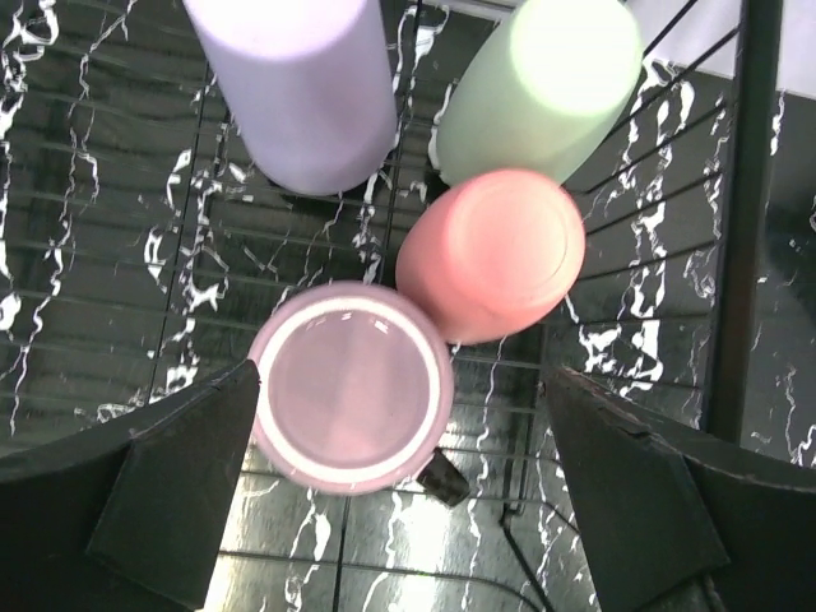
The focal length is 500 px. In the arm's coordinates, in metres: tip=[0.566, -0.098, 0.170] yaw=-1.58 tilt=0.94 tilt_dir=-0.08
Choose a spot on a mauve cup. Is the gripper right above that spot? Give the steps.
Mauve cup: pixel (355, 400)
Going straight down, the gripper lands at: (394, 369)
Error right in the picture ≈ -0.014 m
Error up in the picture ≈ -0.012 m
Picture right, in the arm's axes = (cos(yaw), sin(yaw)) = (cos(-1.58), sin(-1.58)) = (-0.009, -1.000)
Picture up, in the arm's axes = (-sin(yaw), cos(yaw)) = (1.000, -0.009)
Move = error right × picture right + error up × picture up = -0.014 × (-0.009, -1.000) + (-0.012) × (1.000, -0.009) = (-0.012, 0.014) m
Goal = tip + move = (0.566, -0.098) + (-0.012, 0.014) = (0.554, -0.084) m
Distance to move = √((-0.012)² + 0.014²) = 0.018 m
Lined up (within 0.02 m)? 0.018 < 0.02, so yes
